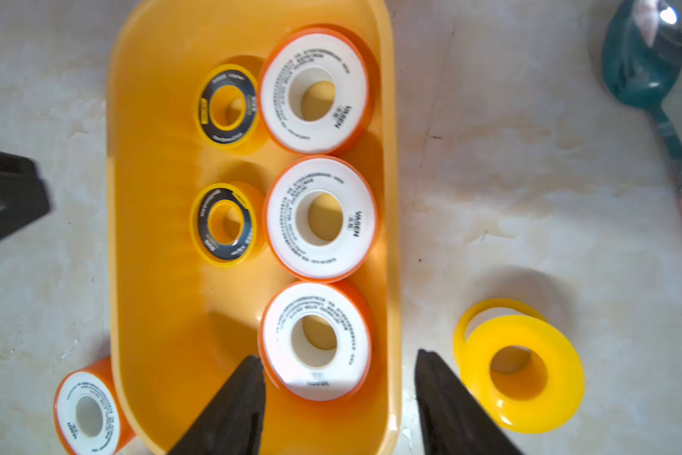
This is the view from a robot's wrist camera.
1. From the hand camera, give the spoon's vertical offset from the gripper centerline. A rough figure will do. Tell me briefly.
9 centimetres up relative to the gripper axis.
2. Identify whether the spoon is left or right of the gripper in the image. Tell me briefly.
That's right.
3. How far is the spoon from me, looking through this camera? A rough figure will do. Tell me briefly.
Its depth is about 14 centimetres.
